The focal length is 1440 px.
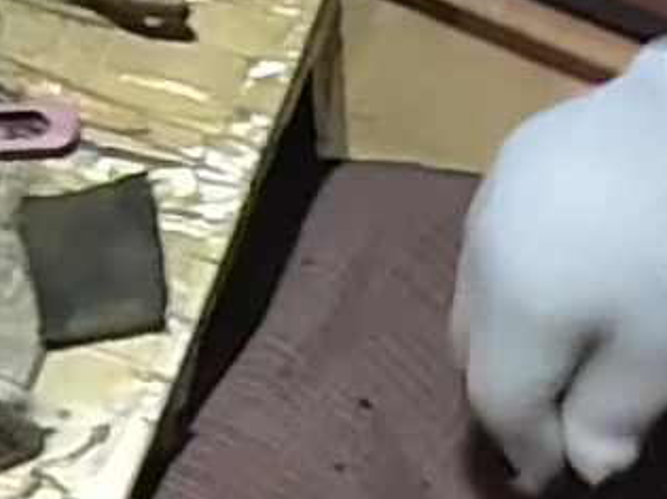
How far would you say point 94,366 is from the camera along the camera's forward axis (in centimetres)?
50.8

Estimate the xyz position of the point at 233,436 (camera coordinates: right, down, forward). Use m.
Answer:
(-0.036, 0.068, 0.520)

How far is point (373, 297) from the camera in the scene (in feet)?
1.854

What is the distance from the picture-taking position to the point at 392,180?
629 millimetres

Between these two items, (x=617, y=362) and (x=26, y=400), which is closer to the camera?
(x=617, y=362)

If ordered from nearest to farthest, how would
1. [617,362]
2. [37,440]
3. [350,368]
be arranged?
[617,362] → [37,440] → [350,368]

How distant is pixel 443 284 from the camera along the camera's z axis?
573 millimetres

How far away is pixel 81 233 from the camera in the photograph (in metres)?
0.532

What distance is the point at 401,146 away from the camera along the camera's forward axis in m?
1.185

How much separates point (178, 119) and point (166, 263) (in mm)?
62

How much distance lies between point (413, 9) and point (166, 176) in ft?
2.315

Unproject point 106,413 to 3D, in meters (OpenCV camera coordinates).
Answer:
(-0.078, 0.057, 0.499)

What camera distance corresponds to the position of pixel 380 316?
0.563m

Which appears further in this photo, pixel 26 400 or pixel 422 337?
pixel 422 337

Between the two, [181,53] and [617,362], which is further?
[181,53]

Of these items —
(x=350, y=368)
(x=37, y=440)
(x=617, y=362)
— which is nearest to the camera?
(x=617, y=362)

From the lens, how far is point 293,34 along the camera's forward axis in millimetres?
573

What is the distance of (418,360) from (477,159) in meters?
0.637

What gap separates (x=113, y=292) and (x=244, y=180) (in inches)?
2.64

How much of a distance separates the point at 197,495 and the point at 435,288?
0.130m

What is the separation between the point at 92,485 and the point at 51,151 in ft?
0.433

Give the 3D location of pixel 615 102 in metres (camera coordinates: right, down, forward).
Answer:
(0.083, -0.044, 0.424)

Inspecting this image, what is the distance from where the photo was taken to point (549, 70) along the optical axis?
1208 millimetres
